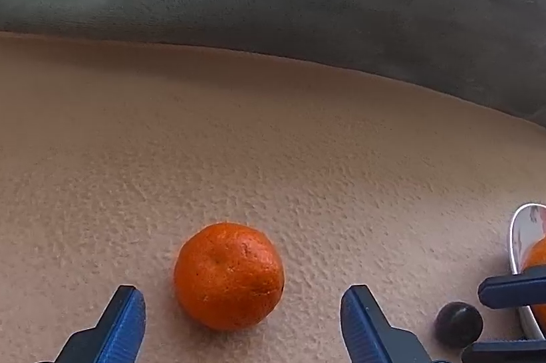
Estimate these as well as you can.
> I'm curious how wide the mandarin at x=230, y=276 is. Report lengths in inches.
1.6 in.
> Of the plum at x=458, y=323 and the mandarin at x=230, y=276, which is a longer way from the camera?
The plum.
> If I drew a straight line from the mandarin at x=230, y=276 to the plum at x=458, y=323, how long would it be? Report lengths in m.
0.117 m.
